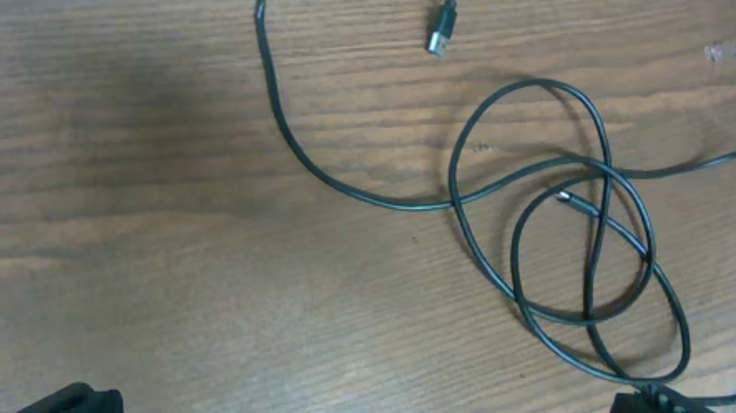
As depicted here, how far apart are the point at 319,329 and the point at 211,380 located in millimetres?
60

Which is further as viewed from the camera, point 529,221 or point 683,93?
point 683,93

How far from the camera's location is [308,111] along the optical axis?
0.322 meters

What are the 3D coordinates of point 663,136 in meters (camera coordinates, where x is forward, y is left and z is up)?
(0.392, -0.215, 0.051)

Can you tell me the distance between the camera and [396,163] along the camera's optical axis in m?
0.328

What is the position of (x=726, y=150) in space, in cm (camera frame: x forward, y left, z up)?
(40.6, -27.2, 4.3)

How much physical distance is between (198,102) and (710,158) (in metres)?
0.363

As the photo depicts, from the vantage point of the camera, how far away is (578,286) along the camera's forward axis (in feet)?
1.103

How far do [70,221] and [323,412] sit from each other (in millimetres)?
159

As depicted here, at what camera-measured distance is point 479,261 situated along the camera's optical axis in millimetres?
319

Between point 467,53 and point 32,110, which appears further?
point 467,53

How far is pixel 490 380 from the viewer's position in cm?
30.2

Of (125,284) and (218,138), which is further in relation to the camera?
(218,138)

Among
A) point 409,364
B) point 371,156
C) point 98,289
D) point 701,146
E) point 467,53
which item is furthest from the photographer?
point 701,146

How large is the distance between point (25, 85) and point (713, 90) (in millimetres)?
471

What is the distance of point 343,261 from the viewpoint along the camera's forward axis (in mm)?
300

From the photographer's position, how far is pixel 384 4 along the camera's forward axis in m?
0.361

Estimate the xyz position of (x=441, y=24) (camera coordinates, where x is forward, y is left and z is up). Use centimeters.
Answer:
(35.5, -4.7, 11.9)

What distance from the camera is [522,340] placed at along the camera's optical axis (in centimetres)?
31.4

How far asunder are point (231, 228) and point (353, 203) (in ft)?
0.228

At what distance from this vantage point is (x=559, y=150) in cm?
36.3

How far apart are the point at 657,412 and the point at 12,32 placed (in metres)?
0.337

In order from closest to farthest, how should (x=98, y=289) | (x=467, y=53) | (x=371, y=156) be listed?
(x=98, y=289)
(x=371, y=156)
(x=467, y=53)
